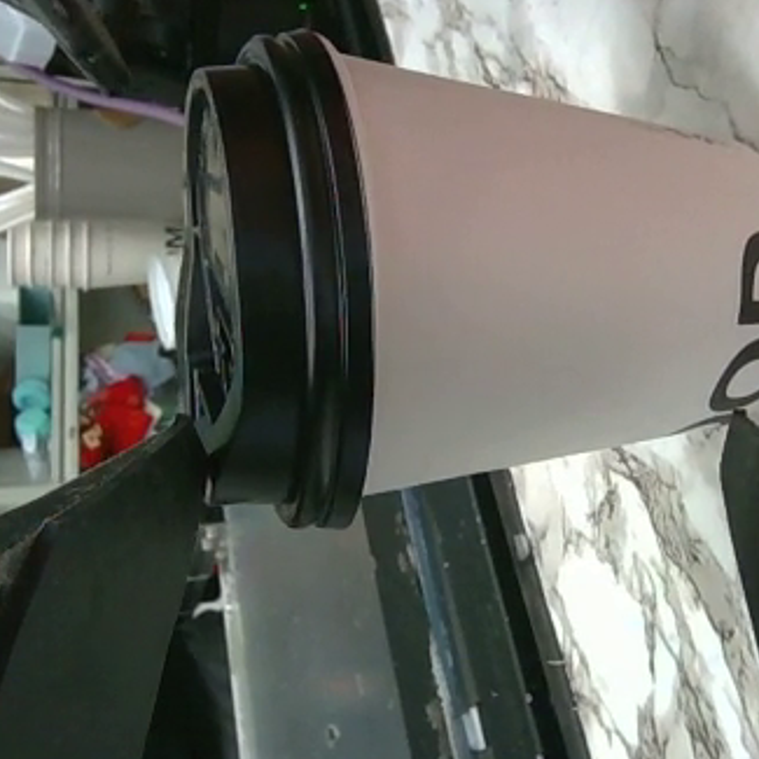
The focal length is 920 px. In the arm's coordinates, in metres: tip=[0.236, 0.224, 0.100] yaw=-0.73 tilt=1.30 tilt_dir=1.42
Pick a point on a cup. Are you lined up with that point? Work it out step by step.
Cup: at (449, 276)
Where the gripper would land, going straight down: (462, 448)
Error right in the image ≈ 0.009 m
Error up in the image ≈ 0.027 m
Image right, in the arm's axes = (cos(yaw), sin(yaw)) = (cos(-0.73), sin(-0.73)) = (0.745, -0.667)
Image up, in the arm's axes = (-sin(yaw), cos(yaw)) = (0.667, 0.745)
Move = error right × image right + error up × image up = 0.009 × (0.745, -0.667) + 0.027 × (0.667, 0.745) = (0.025, 0.014) m
Goal = tip + move = (0.236, 0.224) + (0.025, 0.014) = (0.261, 0.238) m
Distance to move = √(0.025² + 0.014²) = 0.029 m
Lined up (within 0.02 m)? 0.029 ≥ 0.02, so no
